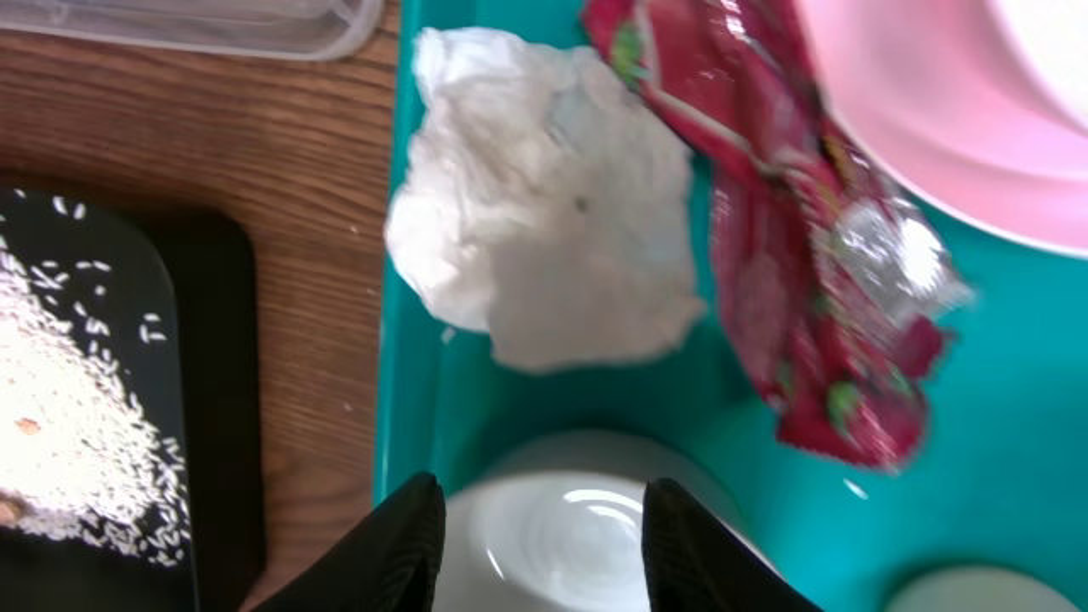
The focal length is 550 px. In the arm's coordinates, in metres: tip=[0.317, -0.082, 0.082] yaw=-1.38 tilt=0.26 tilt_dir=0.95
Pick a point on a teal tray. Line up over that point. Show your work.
Teal tray: at (983, 504)
Where the gripper would land: (592, 342)
Offset right in the image ≈ 0.120 m
Offset up in the image ≈ -0.043 m
Image right, in the arm's axes = (cos(yaw), sin(yaw)) = (cos(-1.38), sin(-1.38)) = (0.190, -0.982)
Image up, in the arm's axes = (-sin(yaw), cos(yaw)) = (0.982, 0.190)
Move = offset right × image right + offset up × image up = 0.120 × (0.190, -0.982) + (-0.043) × (0.982, 0.190) = (-0.019, -0.126) m
Target = tip + move = (0.317, -0.082) + (-0.019, -0.126) = (0.298, -0.208) m
Length of the move = √((-0.019)² + (-0.126)²) = 0.127 m
Lined up to begin with (within 0.02 m)? 0.127 ≥ 0.02, so no
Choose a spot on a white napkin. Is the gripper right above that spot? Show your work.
White napkin: at (538, 238)
Where the gripper would land: (592, 342)
Offset right in the image ≈ -0.012 m
Offset up in the image ≈ 0.038 m
Image right, in the arm's axes = (cos(yaw), sin(yaw)) = (cos(-1.38), sin(-1.38)) = (0.190, -0.982)
Image up, in the arm's axes = (-sin(yaw), cos(yaw)) = (0.982, 0.190)
Move = offset right × image right + offset up × image up = -0.012 × (0.190, -0.982) + 0.038 × (0.982, 0.190) = (0.035, 0.019) m
Target = tip + move = (0.317, -0.082) + (0.035, 0.019) = (0.352, -0.063) m
Length of the move = √(0.035² + 0.019²) = 0.040 m
Lined up (within 0.02 m)? 0.040 ≥ 0.02, so no
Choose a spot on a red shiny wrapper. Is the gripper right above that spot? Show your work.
Red shiny wrapper: at (837, 277)
Where the gripper would land: (592, 342)
Offset right in the image ≈ 0.054 m
Offset up in the image ≈ 0.034 m
Image right, in the arm's axes = (cos(yaw), sin(yaw)) = (cos(-1.38), sin(-1.38)) = (0.190, -0.982)
Image up, in the arm's axes = (-sin(yaw), cos(yaw)) = (0.982, 0.190)
Move = offset right × image right + offset up × image up = 0.054 × (0.190, -0.982) + 0.034 × (0.982, 0.190) = (0.044, -0.047) m
Target = tip + move = (0.317, -0.082) + (0.044, -0.047) = (0.361, -0.129) m
Length of the move = √(0.044² + (-0.047)²) = 0.064 m
Lined up (within 0.02 m)? 0.064 ≥ 0.02, so no
